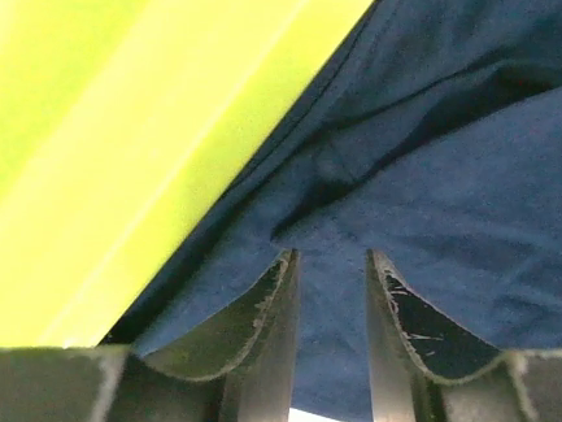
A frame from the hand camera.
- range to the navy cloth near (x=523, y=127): 168 millimetres
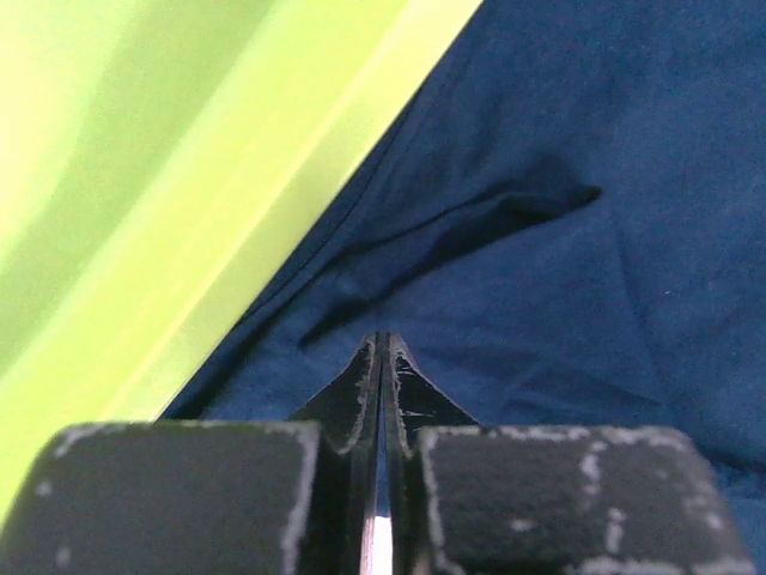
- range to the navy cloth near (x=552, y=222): 168 millimetres
